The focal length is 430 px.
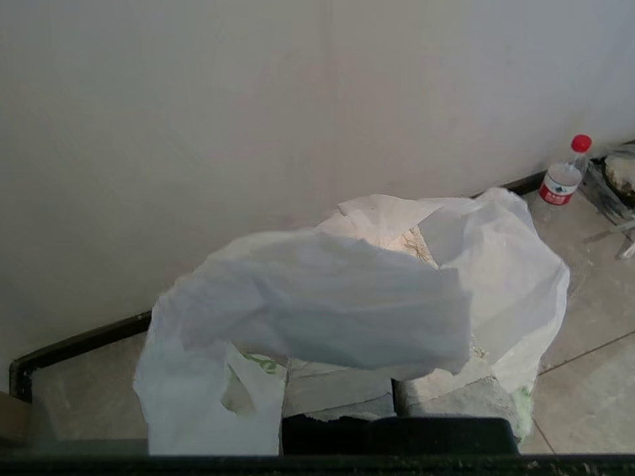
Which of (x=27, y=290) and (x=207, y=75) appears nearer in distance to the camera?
(x=207, y=75)

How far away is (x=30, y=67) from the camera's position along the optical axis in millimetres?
458

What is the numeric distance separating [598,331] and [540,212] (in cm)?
28.9

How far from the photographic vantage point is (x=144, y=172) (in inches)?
23.76

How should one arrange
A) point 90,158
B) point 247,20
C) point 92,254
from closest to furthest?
point 247,20 → point 90,158 → point 92,254

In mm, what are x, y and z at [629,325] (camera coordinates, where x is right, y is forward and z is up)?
(587, 769, -165)

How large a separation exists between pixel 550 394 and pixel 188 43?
30.23 inches

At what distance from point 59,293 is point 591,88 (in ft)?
3.40

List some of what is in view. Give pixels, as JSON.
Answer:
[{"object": "trash bag", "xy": [360, 298]}]

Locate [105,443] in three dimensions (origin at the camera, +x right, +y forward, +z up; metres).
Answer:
(-0.361, 0.733, -0.351)

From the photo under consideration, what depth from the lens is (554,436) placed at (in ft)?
2.20

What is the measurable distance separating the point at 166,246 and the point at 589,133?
2.983ft

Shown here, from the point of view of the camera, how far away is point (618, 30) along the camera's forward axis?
70.4 centimetres

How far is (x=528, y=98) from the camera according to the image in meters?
0.76

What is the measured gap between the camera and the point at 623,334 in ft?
2.49

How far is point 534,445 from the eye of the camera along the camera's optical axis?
2.143 feet

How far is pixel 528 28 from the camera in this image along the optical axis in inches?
25.17

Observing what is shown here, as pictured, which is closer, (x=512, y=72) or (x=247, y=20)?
(x=247, y=20)
